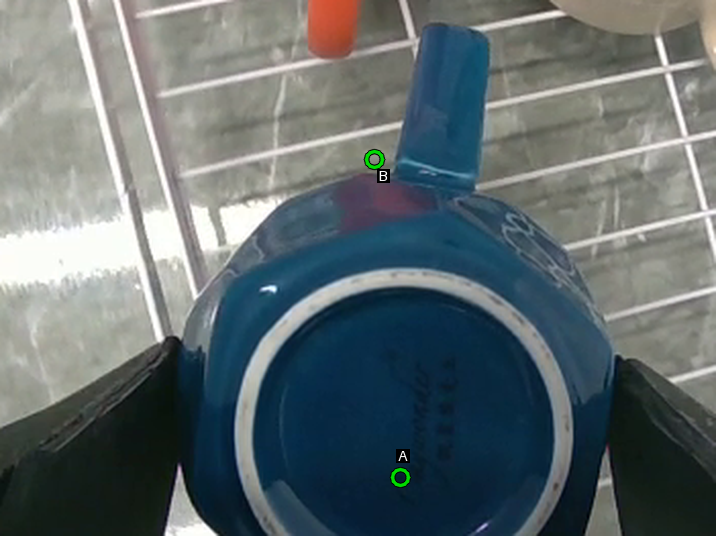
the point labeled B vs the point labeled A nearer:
point labeled A
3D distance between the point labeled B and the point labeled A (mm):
208
